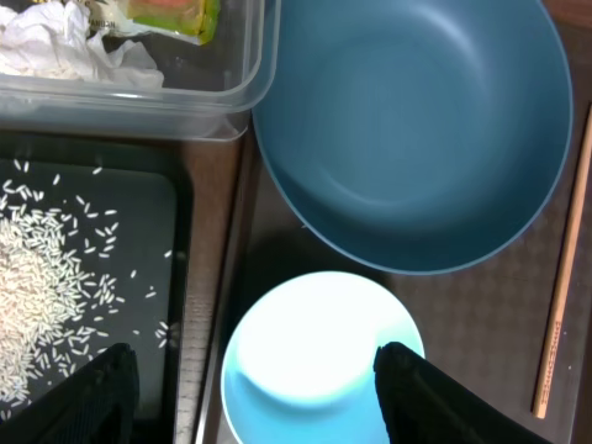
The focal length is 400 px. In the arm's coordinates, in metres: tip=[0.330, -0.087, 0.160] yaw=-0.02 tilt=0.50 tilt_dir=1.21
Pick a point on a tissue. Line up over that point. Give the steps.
Tissue: pixel (33, 43)
Going straight down, the gripper lands at: (205, 278)
Gap right in the image ≈ -0.094 m
Gap up in the image ≈ 0.127 m
Image right, in the arm's axes = (cos(yaw), sin(yaw)) = (cos(-0.02), sin(-0.02)) = (1.000, -0.020)
Image up, in the arm's axes = (-sin(yaw), cos(yaw)) = (0.020, 1.000)
Move = gap right × image right + gap up × image up = -0.094 × (1.000, -0.020) + 0.127 × (0.020, 1.000) = (-0.091, 0.129) m
Goal = tip + move = (0.330, -0.087) + (-0.091, 0.129) = (0.239, 0.042) m
Distance to move = √((-0.091)² + 0.129²) = 0.158 m
Lined up already (within 0.02 m)? 0.158 ≥ 0.02, so no
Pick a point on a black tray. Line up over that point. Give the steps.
Black tray: pixel (141, 186)
Going straight down, the gripper lands at: (205, 278)
Gap right in the image ≈ -0.041 m
Gap up in the image ≈ 0.058 m
Image right, in the arm's axes = (cos(yaw), sin(yaw)) = (cos(-0.02), sin(-0.02)) = (1.000, -0.020)
Image up, in the arm's axes = (-sin(yaw), cos(yaw)) = (0.020, 1.000)
Move = gap right × image right + gap up × image up = -0.041 × (1.000, -0.020) + 0.058 × (0.020, 1.000) = (-0.040, 0.059) m
Goal = tip + move = (0.330, -0.087) + (-0.040, 0.059) = (0.290, -0.028) m
Distance to move = √((-0.040)² + 0.059²) = 0.071 m
Lined up already (within 0.02 m)? 0.071 ≥ 0.02, so no
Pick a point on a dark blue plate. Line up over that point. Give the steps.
Dark blue plate: pixel (415, 110)
Going straight down, the gripper lands at: (205, 278)
Gap right in the image ≈ 0.145 m
Gap up in the image ≈ 0.118 m
Image right, in the arm's axes = (cos(yaw), sin(yaw)) = (cos(-0.02), sin(-0.02)) = (1.000, -0.020)
Image up, in the arm's axes = (-sin(yaw), cos(yaw)) = (0.020, 1.000)
Move = gap right × image right + gap up × image up = 0.145 × (1.000, -0.020) + 0.118 × (0.020, 1.000) = (0.147, 0.115) m
Goal = tip + move = (0.330, -0.087) + (0.147, 0.115) = (0.477, 0.028) m
Distance to move = √(0.147² + 0.115²) = 0.187 m
Lined up already (within 0.02 m)? 0.187 ≥ 0.02, so no
